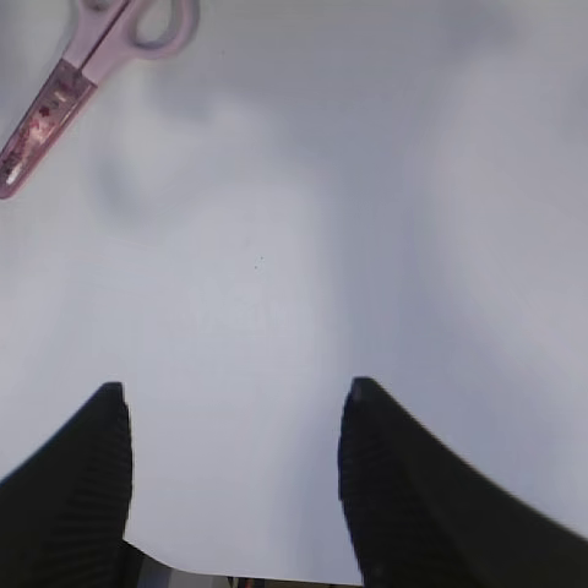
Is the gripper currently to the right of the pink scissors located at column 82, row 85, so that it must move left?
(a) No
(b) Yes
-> b
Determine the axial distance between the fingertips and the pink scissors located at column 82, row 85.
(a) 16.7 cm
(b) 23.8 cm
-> a
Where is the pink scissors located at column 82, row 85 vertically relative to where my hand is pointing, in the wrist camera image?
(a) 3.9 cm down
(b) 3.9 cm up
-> b
